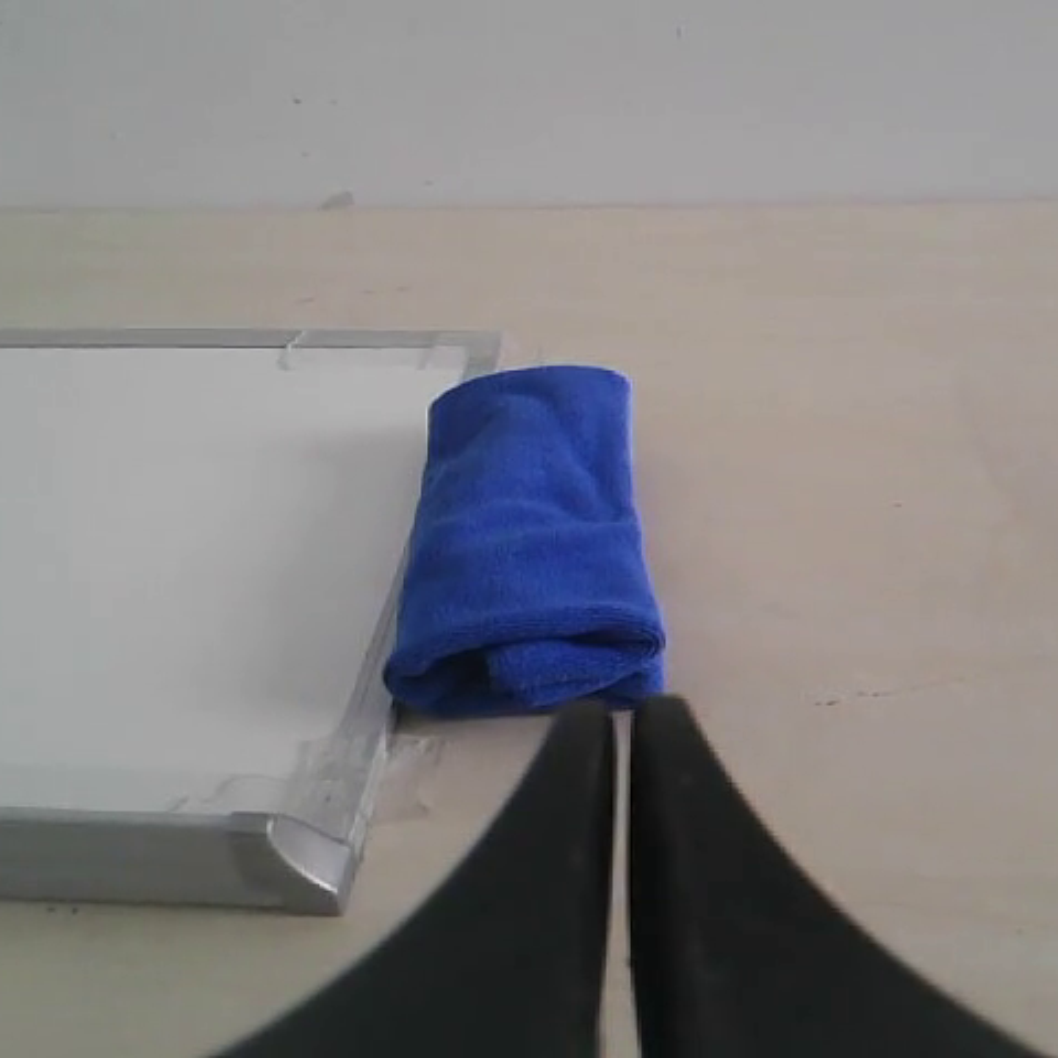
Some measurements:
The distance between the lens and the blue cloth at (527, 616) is 32.8 centimetres.
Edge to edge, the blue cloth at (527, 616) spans 7.8 centimetres.
